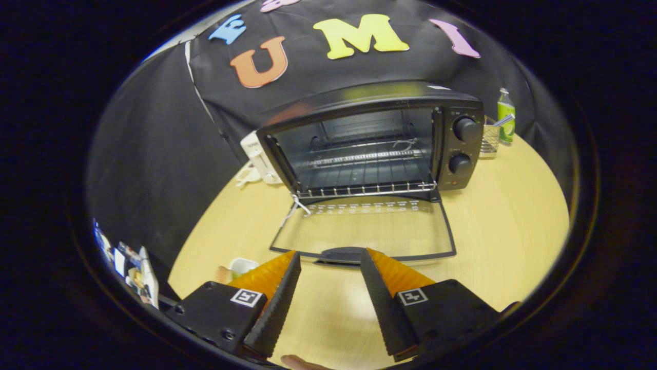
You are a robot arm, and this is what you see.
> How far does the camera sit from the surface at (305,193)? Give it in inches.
12.2 inches
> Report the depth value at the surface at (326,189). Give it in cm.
29.6 centimeters
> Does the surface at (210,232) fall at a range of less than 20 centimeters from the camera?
no
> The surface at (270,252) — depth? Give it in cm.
27.3 centimeters
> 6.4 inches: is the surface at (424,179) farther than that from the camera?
yes
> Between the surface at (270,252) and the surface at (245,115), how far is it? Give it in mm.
789 millimeters
